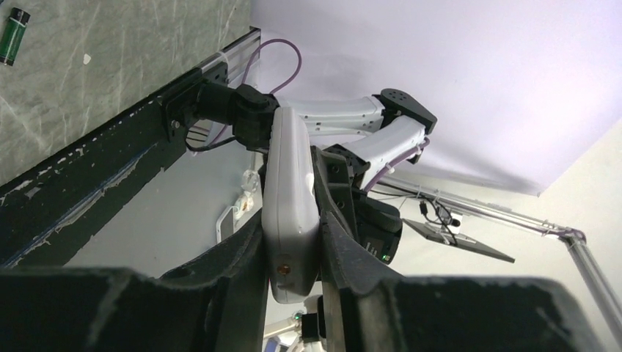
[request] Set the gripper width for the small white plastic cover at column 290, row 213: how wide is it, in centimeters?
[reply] about 2.0 cm
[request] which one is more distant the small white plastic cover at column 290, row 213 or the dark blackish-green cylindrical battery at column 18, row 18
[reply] the dark blackish-green cylindrical battery
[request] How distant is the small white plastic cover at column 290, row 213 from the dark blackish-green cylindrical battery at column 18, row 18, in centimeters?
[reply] about 28.1 cm
